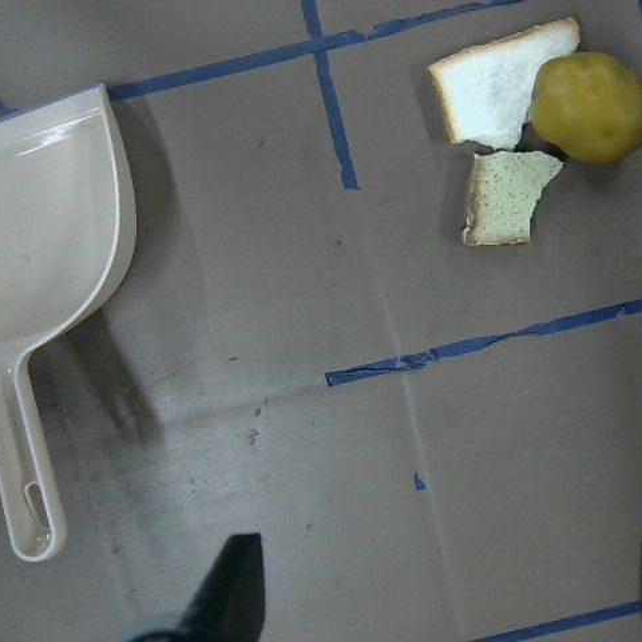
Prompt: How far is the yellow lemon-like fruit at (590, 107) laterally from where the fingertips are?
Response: 10.9 cm to the right.

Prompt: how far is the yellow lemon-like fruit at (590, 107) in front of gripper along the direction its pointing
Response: 26.5 cm.

